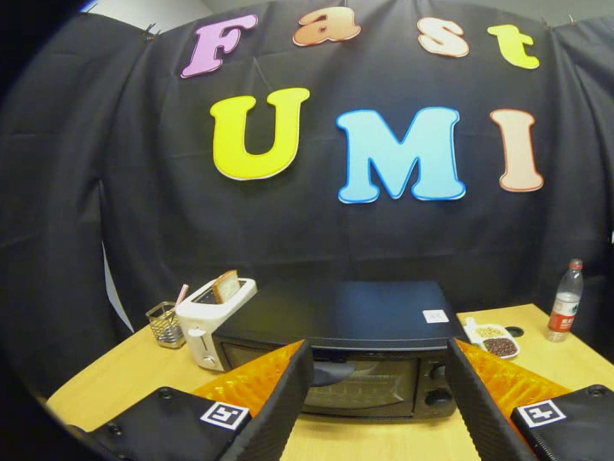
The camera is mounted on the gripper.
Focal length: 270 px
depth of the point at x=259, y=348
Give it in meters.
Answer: 0.291 m
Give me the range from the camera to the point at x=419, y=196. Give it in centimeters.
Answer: 70.9 cm
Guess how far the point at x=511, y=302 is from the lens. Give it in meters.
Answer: 0.678 m
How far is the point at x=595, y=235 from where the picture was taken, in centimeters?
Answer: 48.8 cm
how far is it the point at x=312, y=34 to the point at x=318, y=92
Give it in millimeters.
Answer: 323 mm
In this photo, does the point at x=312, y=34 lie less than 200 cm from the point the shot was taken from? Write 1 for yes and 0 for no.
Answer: 1
